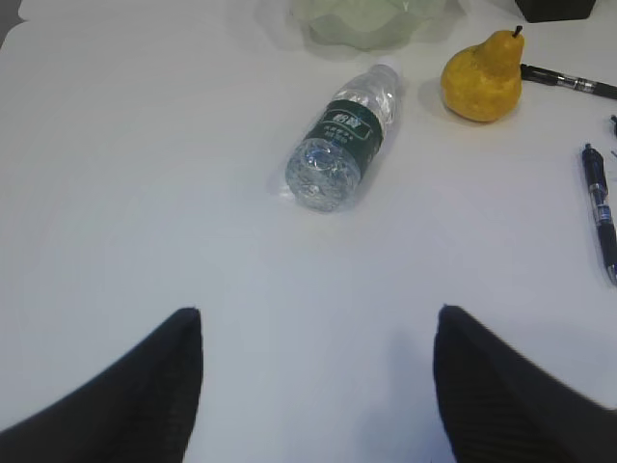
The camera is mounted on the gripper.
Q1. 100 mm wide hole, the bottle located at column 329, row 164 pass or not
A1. Yep.

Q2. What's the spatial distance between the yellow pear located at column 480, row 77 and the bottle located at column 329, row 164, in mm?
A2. The distance of the yellow pear located at column 480, row 77 from the bottle located at column 329, row 164 is about 171 mm.

